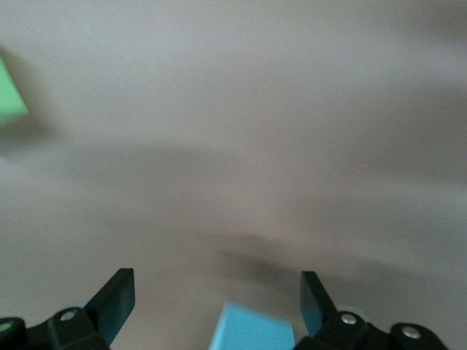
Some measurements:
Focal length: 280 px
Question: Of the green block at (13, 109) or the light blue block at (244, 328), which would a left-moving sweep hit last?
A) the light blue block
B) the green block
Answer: B

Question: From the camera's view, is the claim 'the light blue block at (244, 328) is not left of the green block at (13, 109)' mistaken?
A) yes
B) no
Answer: B

